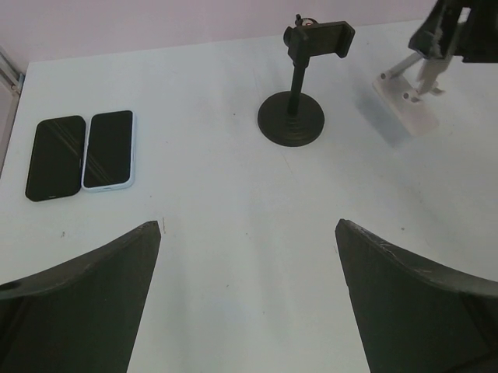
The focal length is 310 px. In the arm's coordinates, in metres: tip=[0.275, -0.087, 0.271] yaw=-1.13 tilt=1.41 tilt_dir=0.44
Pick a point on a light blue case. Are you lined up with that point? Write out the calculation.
Light blue case: pixel (127, 184)
Going straight down, the gripper lands at: (250, 309)
Gap right in the image ≈ -0.183 m
Gap up in the image ≈ 0.172 m
Image right, in the arm's axes = (cos(yaw), sin(yaw)) = (cos(-1.13), sin(-1.13)) = (0.427, -0.904)
Image up, in the arm's axes = (-sin(yaw), cos(yaw)) = (0.904, 0.427)
Move = gap right * image right + gap up * image up = -0.183 * (0.427, -0.904) + 0.172 * (0.904, 0.427) = (0.077, 0.239) m
New position = tip + move = (0.275, -0.087) + (0.077, 0.239) = (0.352, 0.152) m
Length of the move = sqrt(0.077^2 + 0.239^2) = 0.251 m
Lined up (within 0.02 m)? 0.251 >= 0.02, so no
